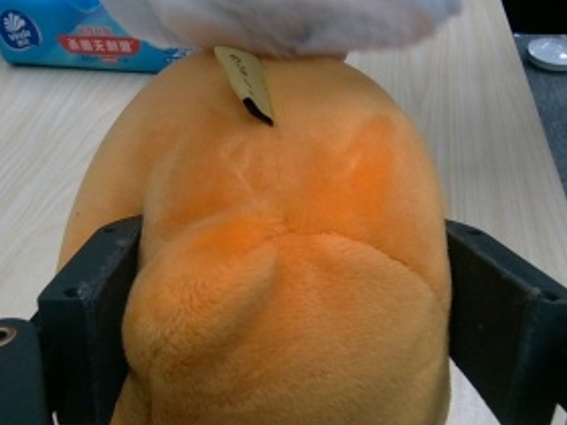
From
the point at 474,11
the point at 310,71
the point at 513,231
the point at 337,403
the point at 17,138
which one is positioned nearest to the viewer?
the point at 337,403

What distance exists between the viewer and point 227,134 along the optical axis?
77mm

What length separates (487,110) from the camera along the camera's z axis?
27.3cm

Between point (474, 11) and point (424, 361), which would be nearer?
point (424, 361)

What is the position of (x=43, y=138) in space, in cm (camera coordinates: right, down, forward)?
(-15.1, -4.7, 26.5)

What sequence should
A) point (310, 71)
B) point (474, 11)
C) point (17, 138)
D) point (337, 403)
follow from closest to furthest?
1. point (337, 403)
2. point (310, 71)
3. point (17, 138)
4. point (474, 11)

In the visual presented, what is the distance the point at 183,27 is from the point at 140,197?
1.41 inches

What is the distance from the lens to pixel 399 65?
1.010ft

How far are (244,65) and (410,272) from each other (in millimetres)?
48

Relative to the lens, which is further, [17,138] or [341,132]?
[17,138]

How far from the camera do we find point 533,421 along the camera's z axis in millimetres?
75

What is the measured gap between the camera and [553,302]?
2.69 inches

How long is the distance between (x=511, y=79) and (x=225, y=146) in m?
0.277

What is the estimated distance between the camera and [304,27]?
8.7cm

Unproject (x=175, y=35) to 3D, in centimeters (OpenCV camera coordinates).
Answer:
(-2.3, -3.7, 9.1)

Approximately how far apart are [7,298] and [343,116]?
18.2cm

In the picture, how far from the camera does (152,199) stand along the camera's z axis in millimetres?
81

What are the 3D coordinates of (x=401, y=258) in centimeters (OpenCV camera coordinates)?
(1.9, 0.8, 7.4)

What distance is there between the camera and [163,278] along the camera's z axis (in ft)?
0.219

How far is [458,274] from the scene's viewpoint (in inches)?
3.44

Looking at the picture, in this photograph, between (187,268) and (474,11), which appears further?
(474,11)

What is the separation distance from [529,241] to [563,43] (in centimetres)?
162.2

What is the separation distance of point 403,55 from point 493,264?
0.887 ft
